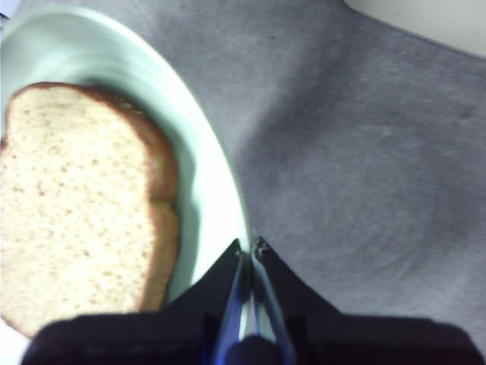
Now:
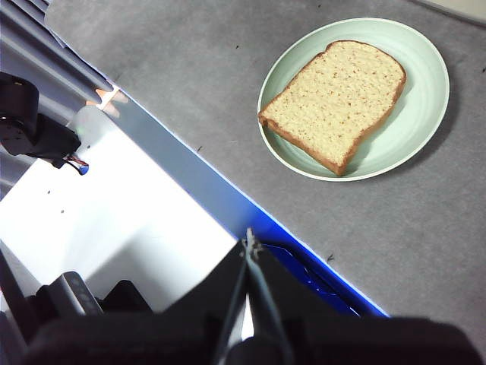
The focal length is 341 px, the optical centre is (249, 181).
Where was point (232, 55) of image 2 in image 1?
hidden
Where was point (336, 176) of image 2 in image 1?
hidden
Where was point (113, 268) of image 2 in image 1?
out of view
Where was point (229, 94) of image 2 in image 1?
hidden
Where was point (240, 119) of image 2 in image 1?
hidden
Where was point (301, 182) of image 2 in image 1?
hidden
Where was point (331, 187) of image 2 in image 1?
hidden
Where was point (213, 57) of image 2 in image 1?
hidden
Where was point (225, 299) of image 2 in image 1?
on the gripper
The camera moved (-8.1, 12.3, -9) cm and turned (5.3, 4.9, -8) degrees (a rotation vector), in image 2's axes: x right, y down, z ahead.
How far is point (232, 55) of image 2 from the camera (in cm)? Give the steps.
Same point in image 1: hidden, so can't triangulate
Estimated depth ≈ 48.2 cm
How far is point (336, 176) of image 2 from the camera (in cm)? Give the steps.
Same point in image 1: hidden, so can't triangulate
Estimated depth ≈ 35.7 cm
